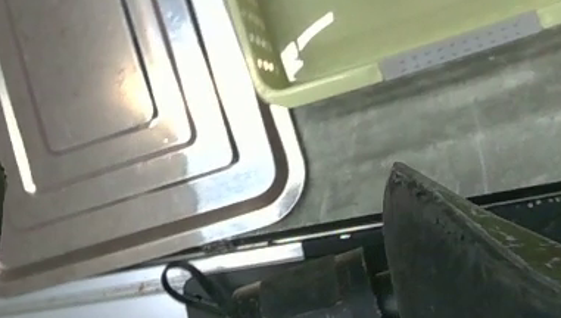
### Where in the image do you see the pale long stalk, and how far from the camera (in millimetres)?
I don't see any pale long stalk in this image.

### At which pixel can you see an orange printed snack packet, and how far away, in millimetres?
This image doesn't seem to have an orange printed snack packet in it.

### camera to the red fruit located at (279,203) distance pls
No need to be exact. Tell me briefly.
There isn't a red fruit in this view.

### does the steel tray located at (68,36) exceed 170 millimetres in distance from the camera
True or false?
True

